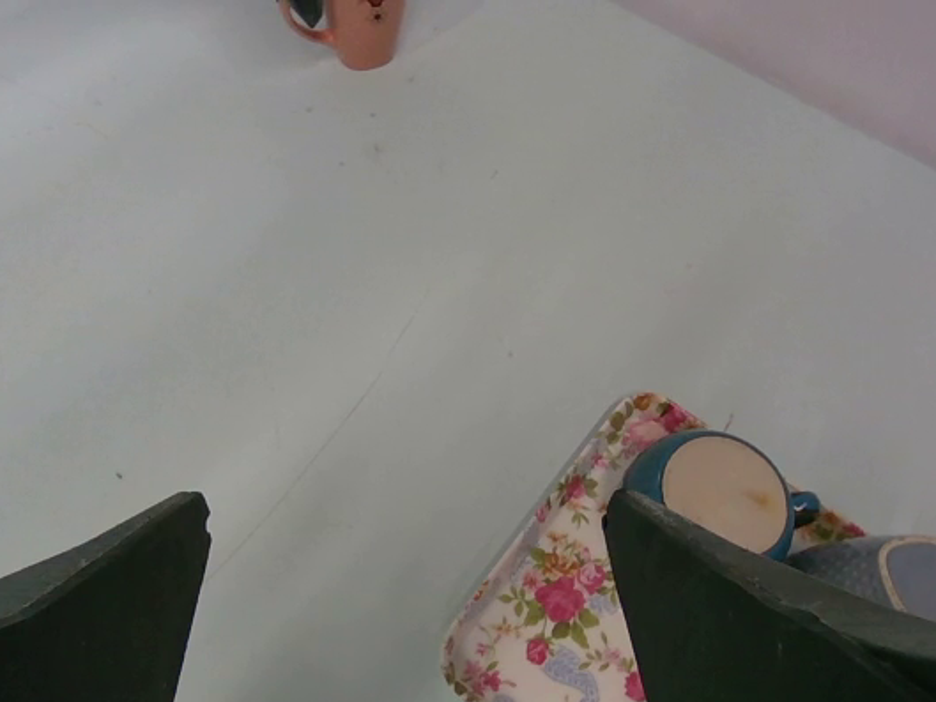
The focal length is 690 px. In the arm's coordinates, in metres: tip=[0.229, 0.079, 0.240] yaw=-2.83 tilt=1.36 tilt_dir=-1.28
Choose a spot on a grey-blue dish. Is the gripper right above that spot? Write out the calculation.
Grey-blue dish: at (899, 575)
Spot straight below the gripper: (380, 663)
Error right in the image ≈ 0.221 m
Error up in the image ≈ 0.022 m
Image right, in the arm's axes = (cos(yaw), sin(yaw)) = (cos(-2.83), sin(-2.83)) = (-0.952, -0.307)
Image up, in the arm's axes = (-sin(yaw), cos(yaw)) = (0.307, -0.952)
Move = error right × image right + error up × image up = 0.221 × (-0.952, -0.307) + 0.022 × (0.307, -0.952) = (-0.204, -0.089) m
Target = tip + move = (0.229, 0.079) + (-0.204, -0.089) = (0.025, -0.010) m
Length of the move = √((-0.204)² + (-0.089)²) = 0.223 m
Lined up (within 0.02 m)? 0.223 ≥ 0.02, so no
